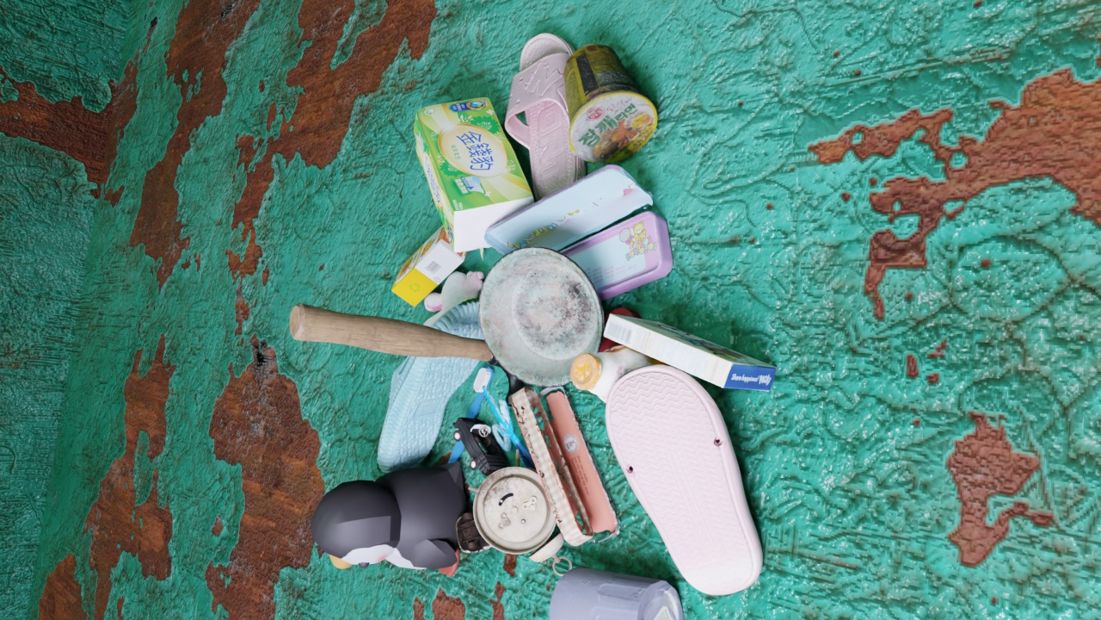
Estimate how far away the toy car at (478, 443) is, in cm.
97.2
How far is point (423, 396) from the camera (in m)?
0.984
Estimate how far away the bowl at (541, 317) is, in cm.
87.9
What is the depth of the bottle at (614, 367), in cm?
79.2
